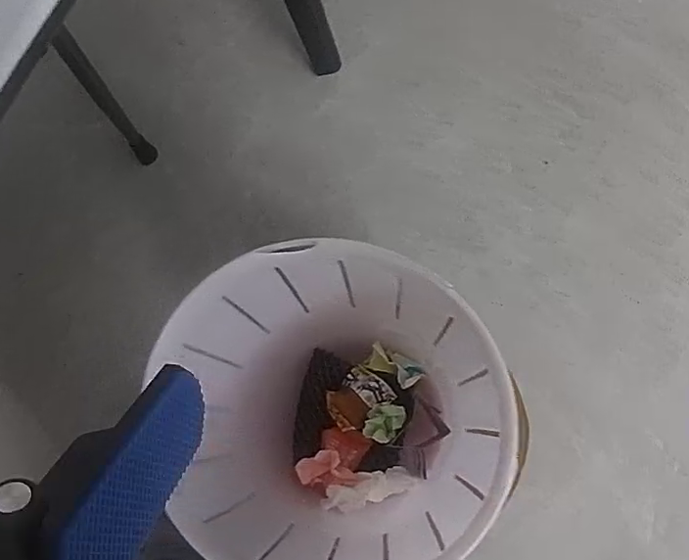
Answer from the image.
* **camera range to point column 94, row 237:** 1.016 m
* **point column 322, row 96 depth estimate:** 1.028 m
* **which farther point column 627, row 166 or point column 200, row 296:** point column 627, row 166
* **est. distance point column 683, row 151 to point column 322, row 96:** 0.655 m
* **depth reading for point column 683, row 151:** 0.931 m
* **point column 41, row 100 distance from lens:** 1.103 m
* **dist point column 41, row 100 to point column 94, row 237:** 0.350 m
